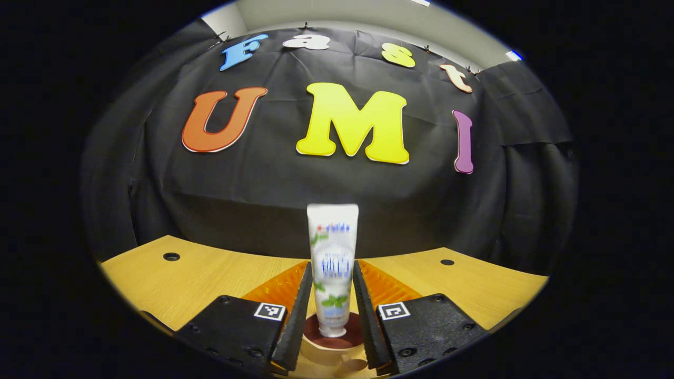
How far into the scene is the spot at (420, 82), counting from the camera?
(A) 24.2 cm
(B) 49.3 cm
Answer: (B)
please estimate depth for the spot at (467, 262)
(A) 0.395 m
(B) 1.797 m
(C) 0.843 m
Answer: (A)
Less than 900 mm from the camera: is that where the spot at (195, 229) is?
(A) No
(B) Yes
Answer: (B)
